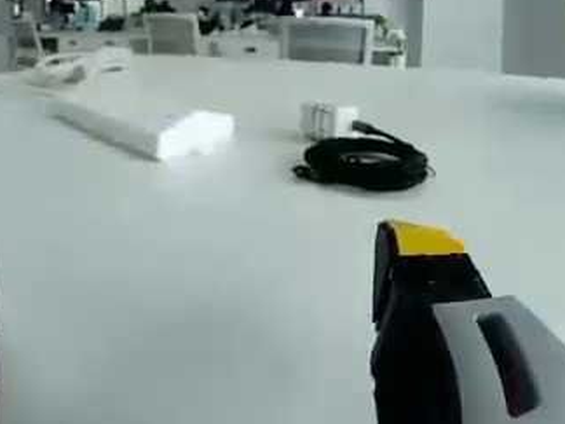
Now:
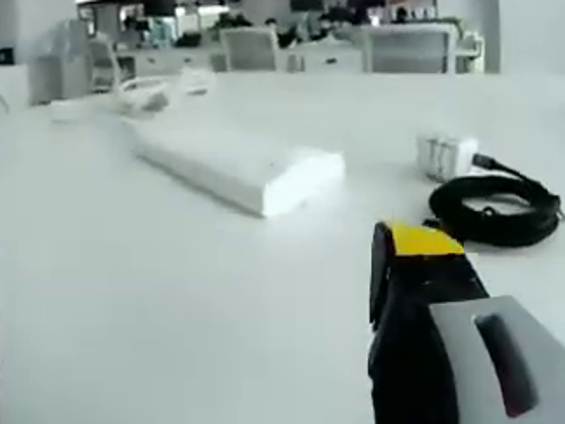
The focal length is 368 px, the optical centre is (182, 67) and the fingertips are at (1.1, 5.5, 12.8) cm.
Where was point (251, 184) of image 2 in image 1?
[148, 132]
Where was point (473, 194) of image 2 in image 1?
[345, 150]
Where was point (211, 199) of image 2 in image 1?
[116, 149]
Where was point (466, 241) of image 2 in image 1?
[335, 184]
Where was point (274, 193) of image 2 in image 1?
[168, 140]
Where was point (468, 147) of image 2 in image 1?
[346, 113]
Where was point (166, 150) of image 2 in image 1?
[79, 110]
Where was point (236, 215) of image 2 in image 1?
[136, 160]
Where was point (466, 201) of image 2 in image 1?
[336, 154]
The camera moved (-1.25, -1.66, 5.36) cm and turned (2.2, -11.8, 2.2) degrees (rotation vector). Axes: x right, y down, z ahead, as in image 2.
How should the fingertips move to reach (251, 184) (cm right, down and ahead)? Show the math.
In image 1: (148, 132)
Lens distortion: too large to triangulate
Depth ~ 24.8 cm
Right of the camera ~ 4.9 cm
Down from the camera ~ 8.2 cm
Offset = (right, down, depth) - fingertips = (4.9, 8.2, 24.8) - (1.1, 5.5, 12.8) = (3.8, 2.7, 12.0) cm
Between the fingers? no
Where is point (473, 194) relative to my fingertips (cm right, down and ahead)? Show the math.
In image 1: (345, 150)
Lens distortion: too large to triangulate
Depth ~ 18.8 cm
Right of the camera ~ 20.6 cm
Down from the camera ~ 9.0 cm
Offset = (right, down, depth) - fingertips = (20.6, 9.0, 18.8) - (1.1, 5.5, 12.8) = (19.5, 3.5, 6.0) cm
Between the fingers? no
